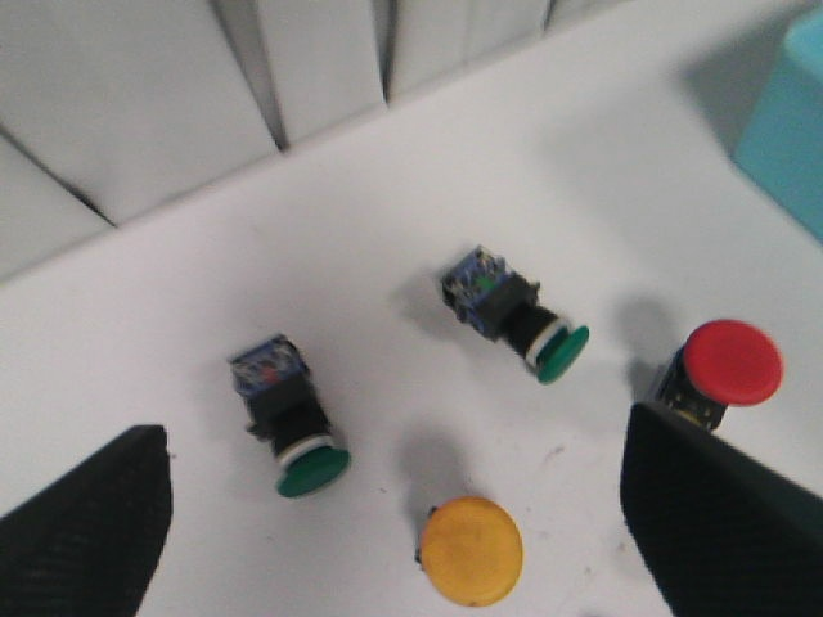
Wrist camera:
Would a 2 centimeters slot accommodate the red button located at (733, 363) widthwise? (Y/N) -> N
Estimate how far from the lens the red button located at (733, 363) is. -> 27 centimeters
